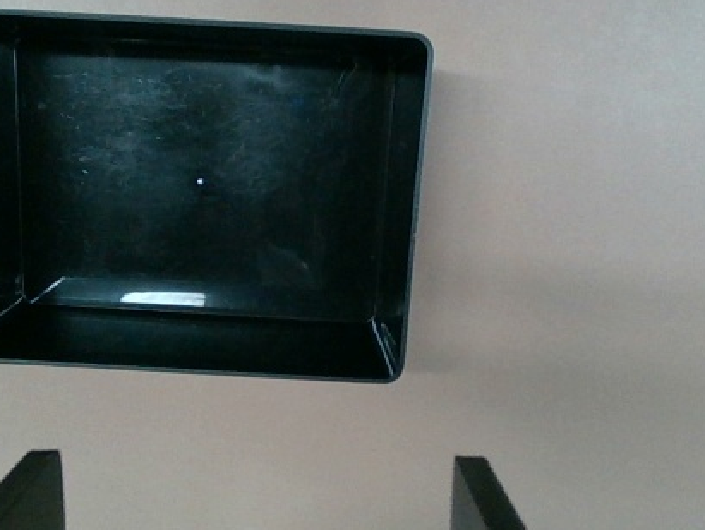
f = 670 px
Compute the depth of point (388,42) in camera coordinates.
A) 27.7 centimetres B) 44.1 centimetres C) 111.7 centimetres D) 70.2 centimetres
B)
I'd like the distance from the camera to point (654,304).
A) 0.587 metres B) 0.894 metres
A)
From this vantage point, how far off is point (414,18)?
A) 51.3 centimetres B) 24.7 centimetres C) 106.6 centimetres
A)
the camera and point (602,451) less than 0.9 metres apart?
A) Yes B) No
A)
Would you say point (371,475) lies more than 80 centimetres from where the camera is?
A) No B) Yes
A)
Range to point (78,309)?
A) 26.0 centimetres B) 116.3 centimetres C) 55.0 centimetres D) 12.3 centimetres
C)
